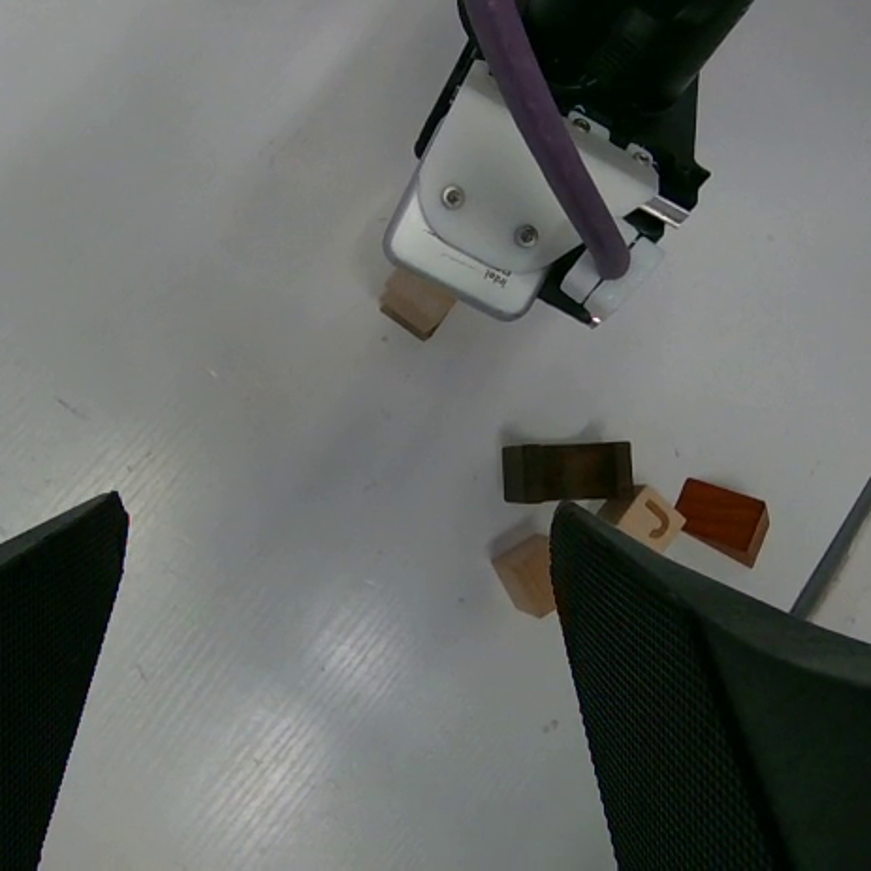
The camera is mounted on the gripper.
Tapping the reddish-brown block @ (x=723, y=520) on its left edge sends it which way, away from the centre or toward the centre of the image?
Away from the centre.
To move the lettered tan cube @ (x=644, y=520) farther from the frame's centre, would a right or left pan of the camera help?
Left.
